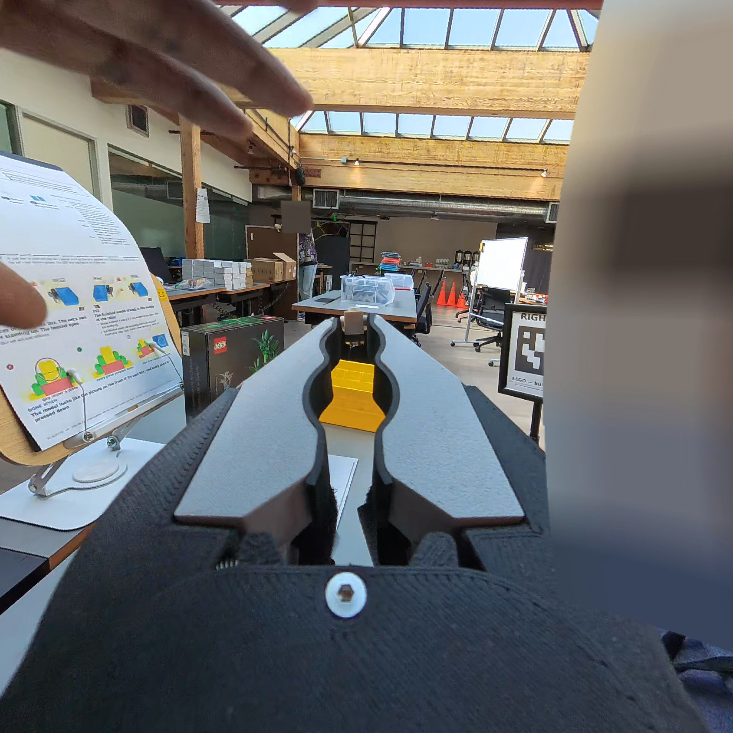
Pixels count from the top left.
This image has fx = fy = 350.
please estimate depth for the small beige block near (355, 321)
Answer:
13.4 cm
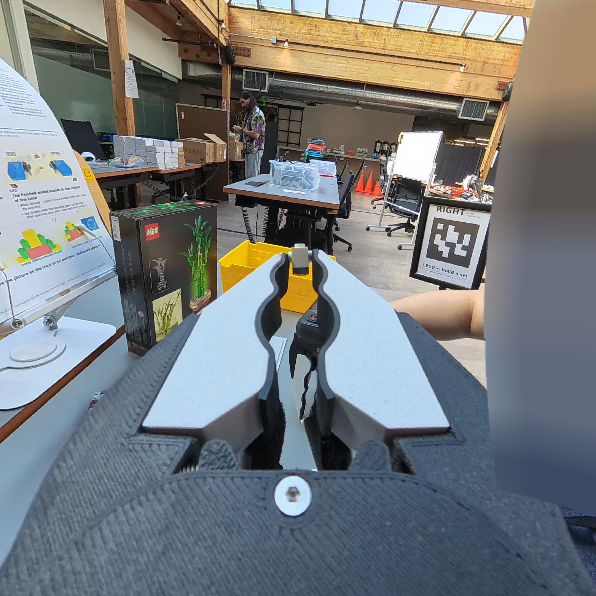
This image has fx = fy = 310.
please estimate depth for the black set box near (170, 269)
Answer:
54.2 cm
